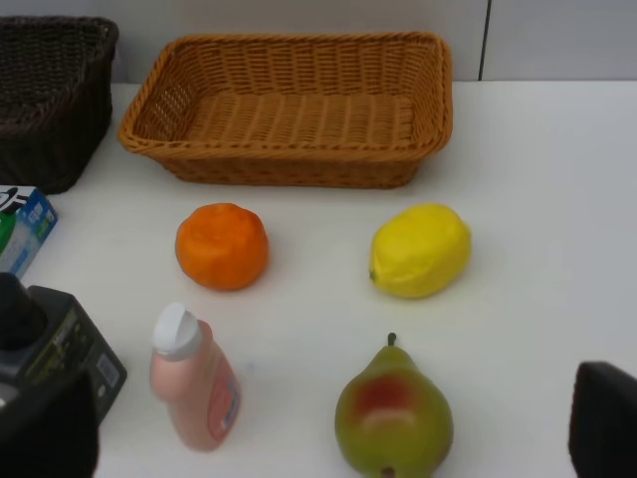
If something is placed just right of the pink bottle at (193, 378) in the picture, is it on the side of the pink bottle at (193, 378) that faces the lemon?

yes

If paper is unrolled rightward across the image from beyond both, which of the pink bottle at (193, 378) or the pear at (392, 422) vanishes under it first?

the pink bottle

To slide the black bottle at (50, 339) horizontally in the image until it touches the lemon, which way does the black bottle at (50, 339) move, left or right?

right

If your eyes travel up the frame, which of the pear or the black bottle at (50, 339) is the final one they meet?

the black bottle

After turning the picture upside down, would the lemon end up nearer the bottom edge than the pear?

yes

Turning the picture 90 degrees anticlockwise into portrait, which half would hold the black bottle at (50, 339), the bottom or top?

bottom

